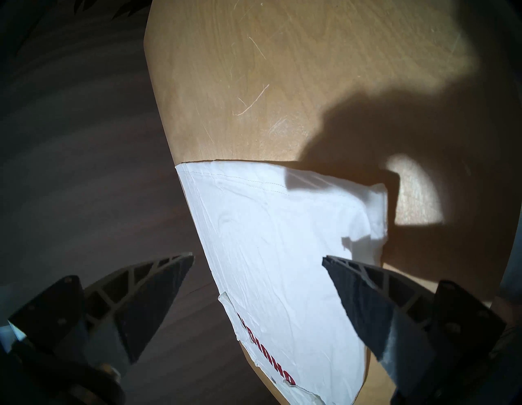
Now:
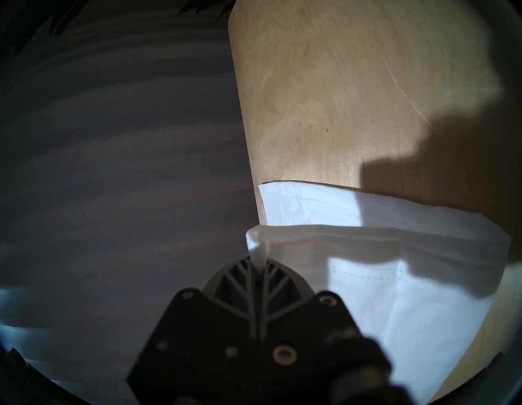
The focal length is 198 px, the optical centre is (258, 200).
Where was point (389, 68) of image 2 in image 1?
[198, 106]
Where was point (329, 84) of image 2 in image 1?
[186, 109]
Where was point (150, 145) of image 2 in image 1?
[98, 139]
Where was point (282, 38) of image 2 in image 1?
[168, 73]
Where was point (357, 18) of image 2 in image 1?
[187, 75]
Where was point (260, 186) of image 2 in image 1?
[176, 167]
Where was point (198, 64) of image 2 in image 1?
[133, 61]
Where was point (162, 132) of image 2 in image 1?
[107, 126]
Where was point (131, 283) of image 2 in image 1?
[99, 261]
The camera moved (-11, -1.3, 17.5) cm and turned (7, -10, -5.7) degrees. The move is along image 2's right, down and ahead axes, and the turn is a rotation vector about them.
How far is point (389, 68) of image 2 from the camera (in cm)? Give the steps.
In image 1: (198, 106)
Lens distortion: too large to triangulate
Depth ≈ 11.5 cm
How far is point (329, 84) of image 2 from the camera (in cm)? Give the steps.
In image 1: (186, 109)
Lens distortion: too large to triangulate
Depth ≈ 16.8 cm
